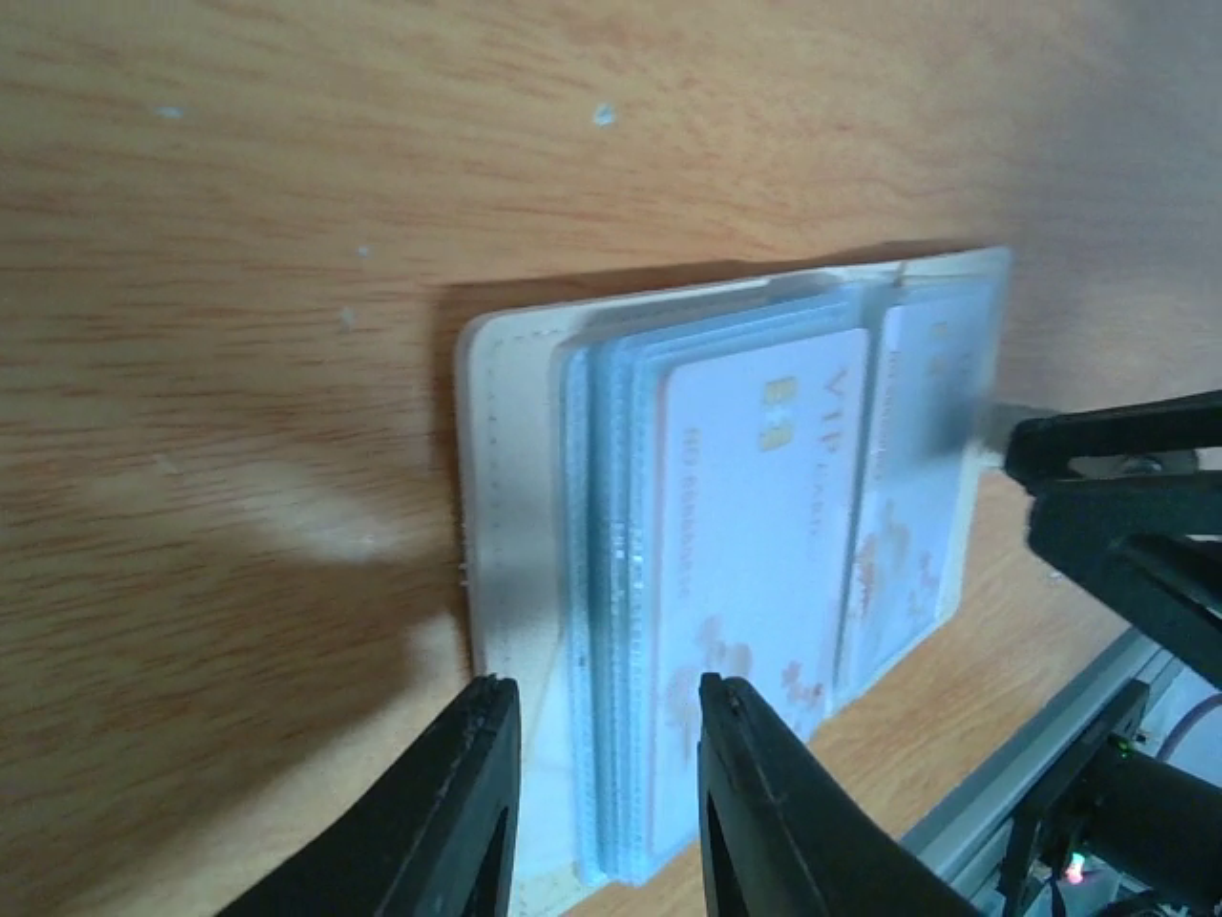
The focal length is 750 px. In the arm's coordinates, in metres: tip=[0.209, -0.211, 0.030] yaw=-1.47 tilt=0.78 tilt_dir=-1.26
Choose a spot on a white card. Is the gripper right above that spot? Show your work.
White card: pixel (757, 425)
Spot straight below the gripper: (530, 664)
Offset right in the picture: about 0.037 m
Offset up in the picture: about 0.030 m
Picture right, in the arm's axes = (cos(yaw), sin(yaw)) = (cos(-1.47), sin(-1.47)) = (0.101, -0.995)
Picture up, in the arm's axes = (-sin(yaw), cos(yaw)) = (0.995, 0.101)
Move = offset right * picture right + offset up * picture up = 0.037 * (0.101, -0.995) + 0.030 * (0.995, 0.101) = (0.034, -0.034) m
New position = tip + move = (0.209, -0.211) + (0.034, -0.034) = (0.243, -0.245) m
Length of the move = sqrt(0.034^2 + (-0.034)^2) = 0.048 m
Lined up (within 0.02 m)? 0.048 >= 0.02, so no
